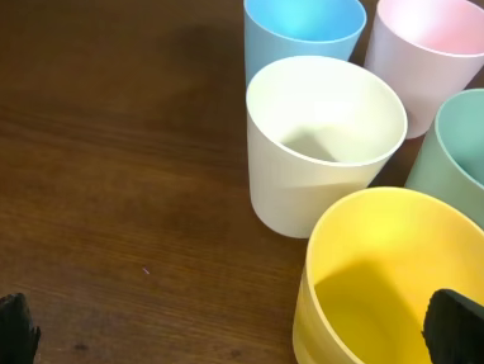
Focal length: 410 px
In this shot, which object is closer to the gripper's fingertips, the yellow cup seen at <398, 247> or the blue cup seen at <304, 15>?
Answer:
The yellow cup
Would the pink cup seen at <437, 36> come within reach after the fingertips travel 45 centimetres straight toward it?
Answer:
Yep
